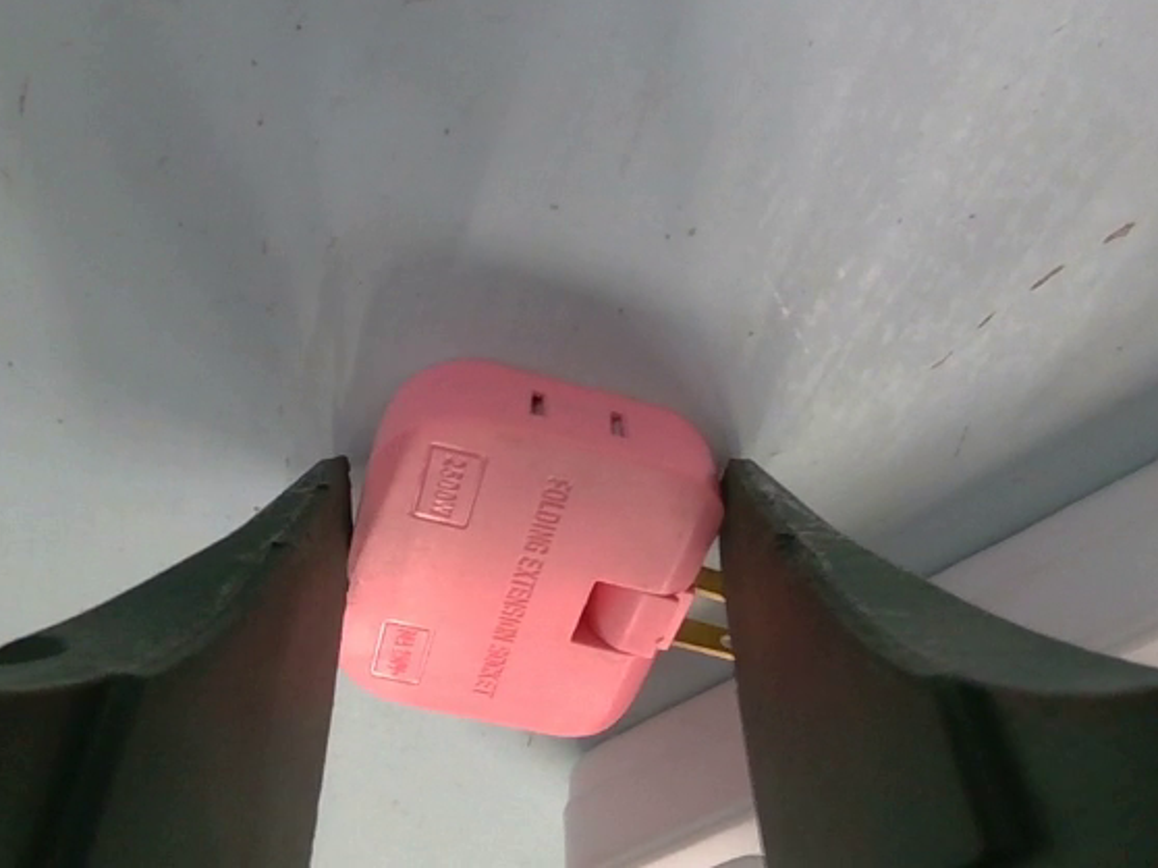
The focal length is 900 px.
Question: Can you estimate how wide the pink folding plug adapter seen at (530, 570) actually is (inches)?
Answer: From the image, the width of the pink folding plug adapter seen at (530, 570) is estimated at 2.1 in.

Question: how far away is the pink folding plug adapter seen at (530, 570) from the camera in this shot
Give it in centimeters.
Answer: The pink folding plug adapter seen at (530, 570) has a depth from the camera of 13.8 cm.

